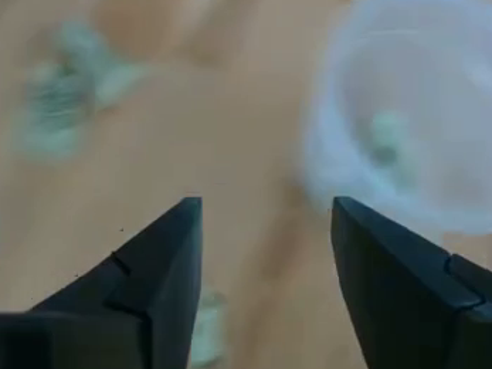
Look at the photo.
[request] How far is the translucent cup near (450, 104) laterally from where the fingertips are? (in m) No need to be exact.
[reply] Right 0.10m.
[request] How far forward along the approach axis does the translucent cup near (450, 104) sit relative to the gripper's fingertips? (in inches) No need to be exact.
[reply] Roughly 5in.
